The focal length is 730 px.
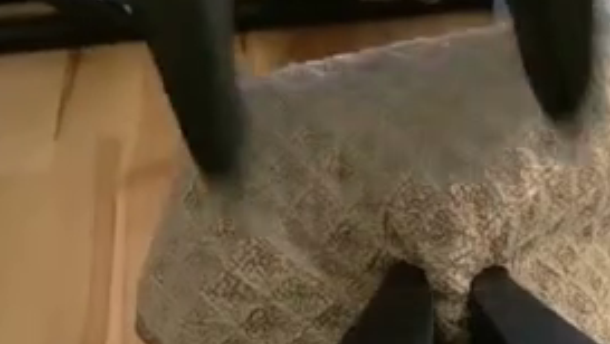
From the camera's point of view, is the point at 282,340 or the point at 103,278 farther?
the point at 103,278

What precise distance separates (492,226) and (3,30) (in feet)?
1.667

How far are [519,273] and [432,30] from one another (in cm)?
43.8

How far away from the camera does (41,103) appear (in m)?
0.512

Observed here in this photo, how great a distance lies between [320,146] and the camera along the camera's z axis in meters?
0.113

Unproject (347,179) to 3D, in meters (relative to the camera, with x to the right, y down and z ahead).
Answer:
(0.007, 0.001, 0.110)

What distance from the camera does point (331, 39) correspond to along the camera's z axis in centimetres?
52.8

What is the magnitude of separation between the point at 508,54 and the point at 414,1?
414 mm

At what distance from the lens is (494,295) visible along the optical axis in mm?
90

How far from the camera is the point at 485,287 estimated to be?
3.72 inches

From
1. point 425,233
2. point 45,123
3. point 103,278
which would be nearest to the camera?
point 425,233

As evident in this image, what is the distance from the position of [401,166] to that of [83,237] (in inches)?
14.57

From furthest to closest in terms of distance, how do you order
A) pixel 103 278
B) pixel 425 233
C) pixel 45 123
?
pixel 45 123, pixel 103 278, pixel 425 233

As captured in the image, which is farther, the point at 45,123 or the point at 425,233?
the point at 45,123

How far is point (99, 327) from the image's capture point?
1.347 ft

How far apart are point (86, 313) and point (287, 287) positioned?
33.3 centimetres

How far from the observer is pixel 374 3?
0.521m

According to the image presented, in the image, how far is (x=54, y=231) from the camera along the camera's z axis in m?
0.450

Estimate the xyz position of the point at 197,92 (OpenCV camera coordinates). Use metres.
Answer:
(-0.013, -0.010, 0.094)

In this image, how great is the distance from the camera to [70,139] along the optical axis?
491mm

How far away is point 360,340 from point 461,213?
30mm

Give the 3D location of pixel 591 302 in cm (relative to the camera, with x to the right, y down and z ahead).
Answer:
(4.7, 2.1, 11.3)
